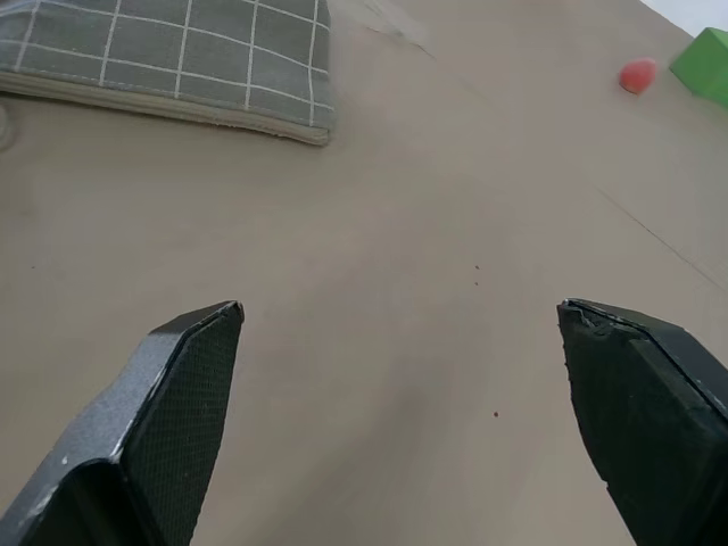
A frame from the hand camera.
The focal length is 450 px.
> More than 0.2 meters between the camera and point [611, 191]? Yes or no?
Yes
